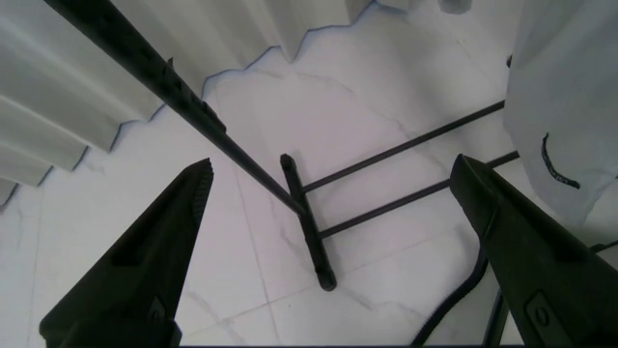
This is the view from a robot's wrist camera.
Can you tell how far the surface at (41, 161) is from the camera?

1151 millimeters

How far back from the lens is the surface at (182, 31)?

954 millimeters

Could you figure out which of the surface at (363, 50) and the surface at (487, 139) is farther away?

the surface at (363, 50)

Of the surface at (327, 309) and the surface at (261, 48), which is a longer way from the camera?

the surface at (261, 48)

How much distance separates the camera from the surface at (24, 268)?

1076 millimeters

